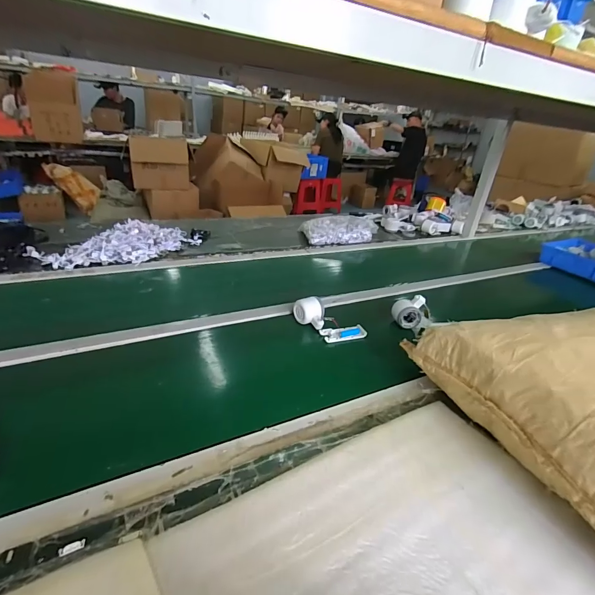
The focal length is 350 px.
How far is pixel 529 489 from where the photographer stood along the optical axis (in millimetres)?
484

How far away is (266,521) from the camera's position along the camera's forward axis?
0.415 metres

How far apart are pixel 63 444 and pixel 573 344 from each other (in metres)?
0.849

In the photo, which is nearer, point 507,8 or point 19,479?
point 507,8

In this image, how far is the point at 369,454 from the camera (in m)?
0.507

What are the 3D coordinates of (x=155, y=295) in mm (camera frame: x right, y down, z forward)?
(-363, -6, 897)

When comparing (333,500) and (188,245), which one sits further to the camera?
(188,245)

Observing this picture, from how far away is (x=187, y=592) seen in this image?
13.71 inches

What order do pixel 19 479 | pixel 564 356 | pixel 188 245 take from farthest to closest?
pixel 188 245, pixel 19 479, pixel 564 356

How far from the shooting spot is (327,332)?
78.5 centimetres

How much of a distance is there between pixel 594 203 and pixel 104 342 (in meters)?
2.802

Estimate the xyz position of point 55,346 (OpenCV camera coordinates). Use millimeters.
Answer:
(-445, 91, 646)

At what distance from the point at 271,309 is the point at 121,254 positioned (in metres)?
0.481

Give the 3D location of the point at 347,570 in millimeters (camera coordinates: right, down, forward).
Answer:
(54, 296, 381)

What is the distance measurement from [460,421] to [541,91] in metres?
1.284

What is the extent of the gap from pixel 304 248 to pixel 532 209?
1.524m

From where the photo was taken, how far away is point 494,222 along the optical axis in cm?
189.9

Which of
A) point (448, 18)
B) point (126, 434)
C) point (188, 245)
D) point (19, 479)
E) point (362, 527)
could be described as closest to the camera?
point (448, 18)

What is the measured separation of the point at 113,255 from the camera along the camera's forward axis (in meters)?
0.984

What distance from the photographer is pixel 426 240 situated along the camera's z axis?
154.8 cm

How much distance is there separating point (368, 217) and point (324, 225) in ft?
1.351

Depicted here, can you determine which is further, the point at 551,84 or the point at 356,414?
the point at 551,84

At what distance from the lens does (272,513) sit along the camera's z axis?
1.387 ft
